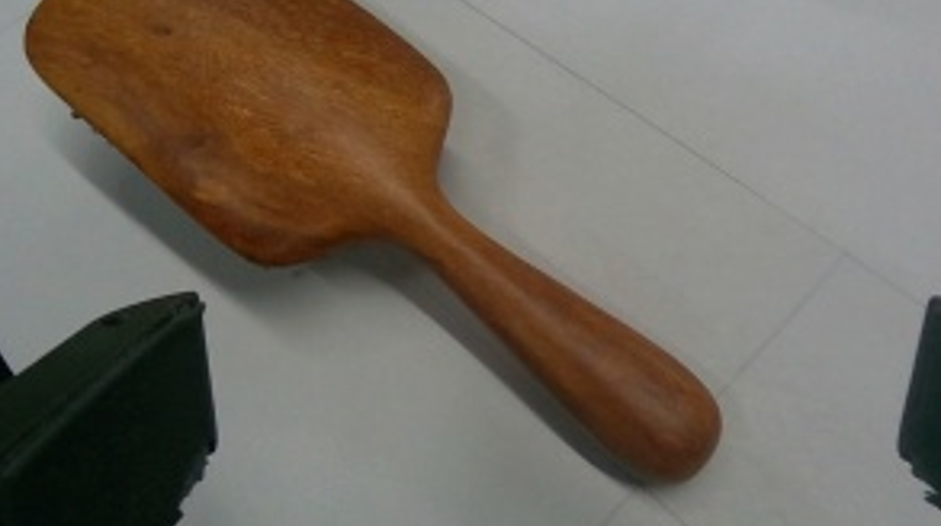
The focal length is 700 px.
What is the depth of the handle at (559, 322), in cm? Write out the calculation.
Physical span ~ 10.2 cm
Edge pixels: (428, 193), (702, 463)
Span in pixels = sqrt((702 - 428)**2 + (463 - 193)**2) = 385 px
Depth = focal length * physical span / span in pixels = 700 * 10.2 / 385 = 18.5 cm
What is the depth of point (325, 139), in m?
0.194
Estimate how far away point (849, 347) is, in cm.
19.5
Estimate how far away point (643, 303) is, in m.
0.207
